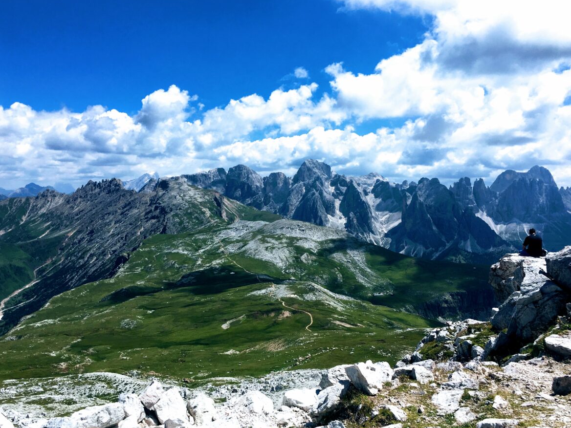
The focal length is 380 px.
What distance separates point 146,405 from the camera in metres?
27.9

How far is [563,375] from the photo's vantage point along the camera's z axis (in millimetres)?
19609

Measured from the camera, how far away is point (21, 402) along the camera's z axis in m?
70.5

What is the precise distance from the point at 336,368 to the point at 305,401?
417cm

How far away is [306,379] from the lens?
69.5m

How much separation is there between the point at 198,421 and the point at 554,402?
21425mm

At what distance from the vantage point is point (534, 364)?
927 inches

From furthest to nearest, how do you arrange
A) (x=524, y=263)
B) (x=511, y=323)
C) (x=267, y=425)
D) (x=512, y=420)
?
1. (x=524, y=263)
2. (x=511, y=323)
3. (x=267, y=425)
4. (x=512, y=420)

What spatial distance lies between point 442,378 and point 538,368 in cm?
561

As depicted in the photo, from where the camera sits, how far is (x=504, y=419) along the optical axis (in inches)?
666

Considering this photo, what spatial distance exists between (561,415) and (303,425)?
14.0 meters

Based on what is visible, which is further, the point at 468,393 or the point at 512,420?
the point at 468,393

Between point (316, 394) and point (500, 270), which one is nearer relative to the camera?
point (316, 394)

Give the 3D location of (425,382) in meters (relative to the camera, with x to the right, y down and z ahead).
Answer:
(9.05, 10.92, 24.23)

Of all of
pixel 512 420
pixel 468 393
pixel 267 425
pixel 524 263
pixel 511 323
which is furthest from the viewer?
pixel 524 263

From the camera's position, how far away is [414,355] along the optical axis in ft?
137

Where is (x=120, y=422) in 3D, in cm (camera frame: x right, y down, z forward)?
(-1096, 1383, 2502)

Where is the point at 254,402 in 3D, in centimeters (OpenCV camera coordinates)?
(-241, 1494, 2983)

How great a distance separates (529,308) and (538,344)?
4668mm

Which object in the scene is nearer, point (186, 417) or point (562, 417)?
point (562, 417)

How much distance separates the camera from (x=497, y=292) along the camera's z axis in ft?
162

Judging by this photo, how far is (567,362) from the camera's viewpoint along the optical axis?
898 inches

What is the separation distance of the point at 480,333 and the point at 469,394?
17.4 m
